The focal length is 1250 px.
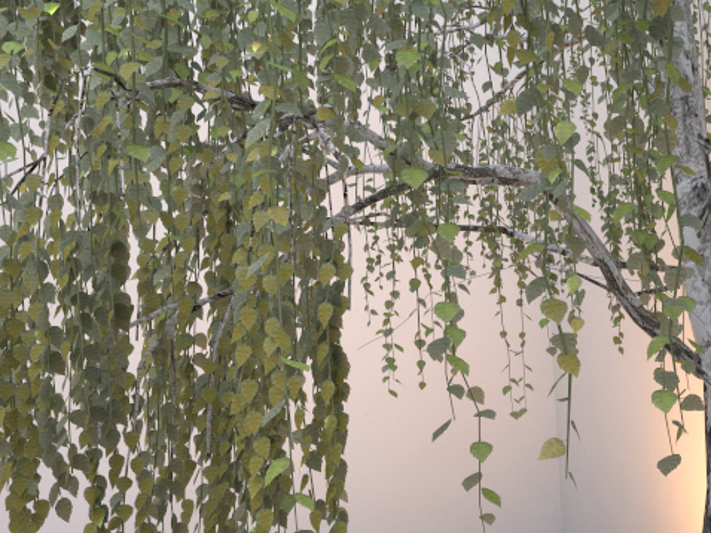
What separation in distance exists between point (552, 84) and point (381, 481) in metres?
3.21

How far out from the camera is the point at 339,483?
1.44 metres

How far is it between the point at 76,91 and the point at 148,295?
70 cm

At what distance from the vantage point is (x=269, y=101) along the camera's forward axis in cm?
167

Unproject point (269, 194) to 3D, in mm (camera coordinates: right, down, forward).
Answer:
(-86, -76, 1451)

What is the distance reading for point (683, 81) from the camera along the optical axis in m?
1.54

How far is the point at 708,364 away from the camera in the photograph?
2.16 meters

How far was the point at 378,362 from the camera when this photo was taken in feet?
14.7

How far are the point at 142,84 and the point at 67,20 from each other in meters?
0.81

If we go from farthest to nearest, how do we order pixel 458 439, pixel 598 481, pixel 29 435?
pixel 458 439 → pixel 598 481 → pixel 29 435

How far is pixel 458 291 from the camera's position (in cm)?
454

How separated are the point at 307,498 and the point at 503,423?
325 centimetres

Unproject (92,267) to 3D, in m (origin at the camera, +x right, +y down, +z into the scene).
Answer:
(-0.26, 0.00, 1.49)

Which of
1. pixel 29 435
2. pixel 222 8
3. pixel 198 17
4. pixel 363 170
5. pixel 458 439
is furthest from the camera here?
pixel 458 439

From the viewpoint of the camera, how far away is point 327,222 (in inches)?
69.6

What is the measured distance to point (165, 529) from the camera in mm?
4308

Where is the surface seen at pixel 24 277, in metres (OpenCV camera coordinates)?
(-0.34, 0.02, 1.55)

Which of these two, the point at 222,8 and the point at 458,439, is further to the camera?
the point at 458,439

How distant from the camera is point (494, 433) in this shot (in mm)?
4531

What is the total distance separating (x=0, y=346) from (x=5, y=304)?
0.17ft

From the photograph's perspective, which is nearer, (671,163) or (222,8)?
(671,163)

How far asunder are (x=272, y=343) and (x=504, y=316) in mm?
3205

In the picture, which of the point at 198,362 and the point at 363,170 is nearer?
the point at 198,362
